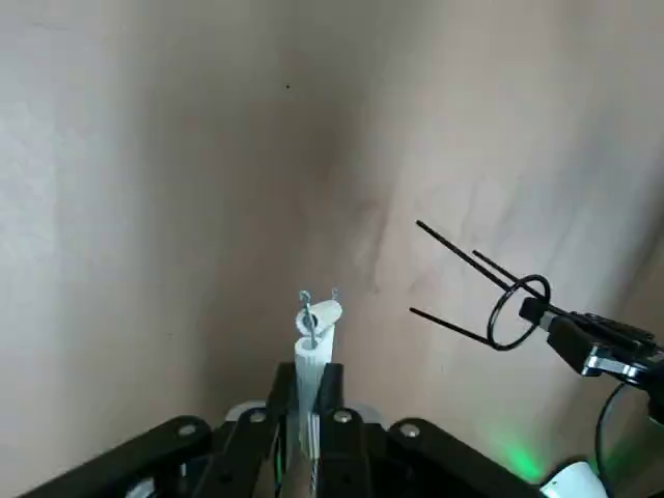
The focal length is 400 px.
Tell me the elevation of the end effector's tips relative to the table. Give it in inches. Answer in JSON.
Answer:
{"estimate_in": 10.8}
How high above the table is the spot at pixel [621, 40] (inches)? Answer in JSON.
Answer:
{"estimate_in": 0.0}
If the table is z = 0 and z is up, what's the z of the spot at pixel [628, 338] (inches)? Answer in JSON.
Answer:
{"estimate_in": 8.9}
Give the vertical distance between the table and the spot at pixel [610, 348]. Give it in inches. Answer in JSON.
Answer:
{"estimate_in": 9.1}
